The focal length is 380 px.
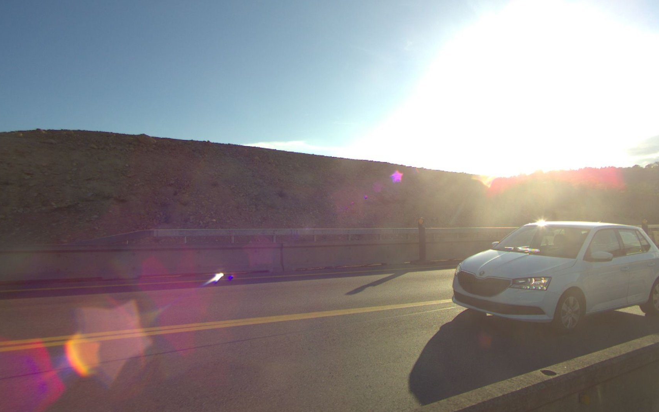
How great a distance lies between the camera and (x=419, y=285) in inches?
327

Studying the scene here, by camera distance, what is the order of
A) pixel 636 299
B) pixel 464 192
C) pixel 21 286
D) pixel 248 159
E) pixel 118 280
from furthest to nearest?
pixel 464 192, pixel 248 159, pixel 118 280, pixel 21 286, pixel 636 299

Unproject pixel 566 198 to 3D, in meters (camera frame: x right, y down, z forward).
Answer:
(21.72, -0.63, 35.36)

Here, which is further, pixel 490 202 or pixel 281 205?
pixel 490 202

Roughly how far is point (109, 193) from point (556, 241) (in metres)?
14.3

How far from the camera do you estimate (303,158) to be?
2293 centimetres

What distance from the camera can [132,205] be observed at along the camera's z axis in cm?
1395

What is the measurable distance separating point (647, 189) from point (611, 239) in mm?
58265

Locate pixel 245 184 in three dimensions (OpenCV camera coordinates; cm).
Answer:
(-392, -98, 1780)

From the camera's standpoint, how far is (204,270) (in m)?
9.93

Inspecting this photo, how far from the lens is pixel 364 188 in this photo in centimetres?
2192

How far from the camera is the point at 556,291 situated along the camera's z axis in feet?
17.6

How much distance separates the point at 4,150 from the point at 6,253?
8.75m

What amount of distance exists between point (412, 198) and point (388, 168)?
3960 mm

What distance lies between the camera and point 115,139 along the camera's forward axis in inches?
699

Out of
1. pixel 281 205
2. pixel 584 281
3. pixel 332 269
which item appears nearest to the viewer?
pixel 584 281

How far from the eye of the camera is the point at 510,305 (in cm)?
589

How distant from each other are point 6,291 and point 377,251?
9.35 m

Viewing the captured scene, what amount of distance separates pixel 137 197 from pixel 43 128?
712 cm

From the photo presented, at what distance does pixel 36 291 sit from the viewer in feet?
23.3

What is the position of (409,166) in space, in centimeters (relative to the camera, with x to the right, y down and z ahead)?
(594, -284, 2850)

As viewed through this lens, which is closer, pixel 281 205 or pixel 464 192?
pixel 281 205
